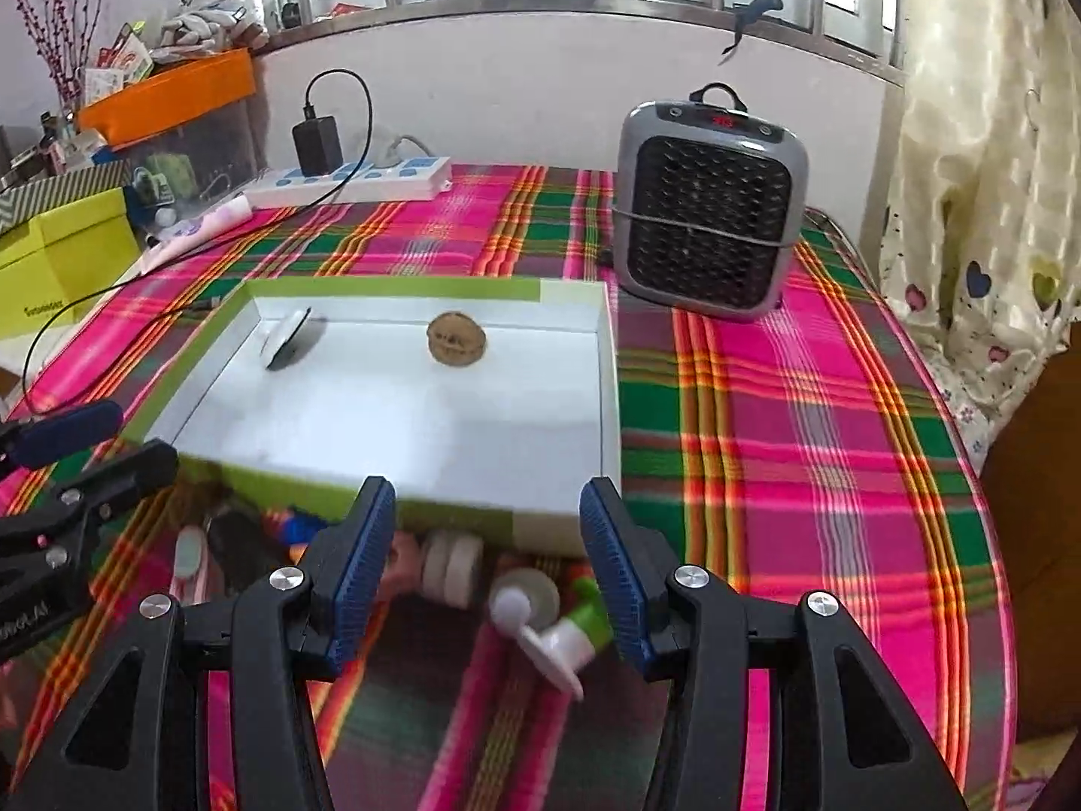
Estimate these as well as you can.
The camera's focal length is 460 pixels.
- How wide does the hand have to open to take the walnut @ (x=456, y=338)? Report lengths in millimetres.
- My estimate is 32 millimetres.
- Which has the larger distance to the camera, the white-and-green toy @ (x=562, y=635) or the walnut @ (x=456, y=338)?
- The walnut sits farther back.
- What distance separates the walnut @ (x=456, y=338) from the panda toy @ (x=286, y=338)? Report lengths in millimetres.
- I'd say 101 millimetres.
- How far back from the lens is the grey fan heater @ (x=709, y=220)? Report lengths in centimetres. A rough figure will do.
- It's about 23 centimetres away.
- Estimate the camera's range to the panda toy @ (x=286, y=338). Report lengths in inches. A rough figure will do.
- Maybe 10 inches.
